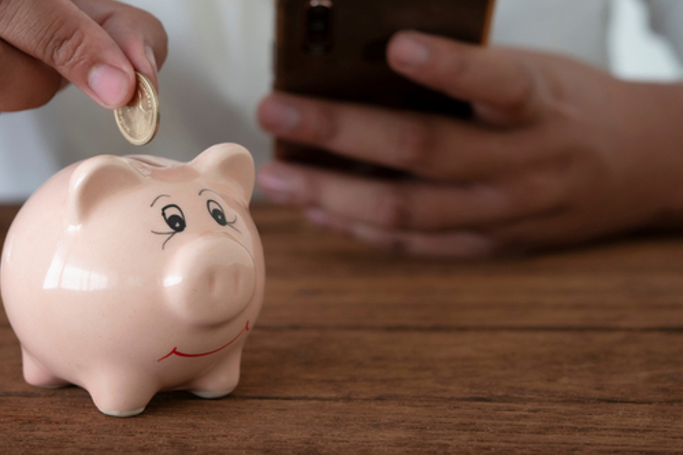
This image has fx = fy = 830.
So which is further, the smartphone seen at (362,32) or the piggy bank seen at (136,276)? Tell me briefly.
The smartphone.
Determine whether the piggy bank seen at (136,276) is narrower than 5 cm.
no
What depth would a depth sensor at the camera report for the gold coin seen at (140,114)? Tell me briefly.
23.3 cm or so.
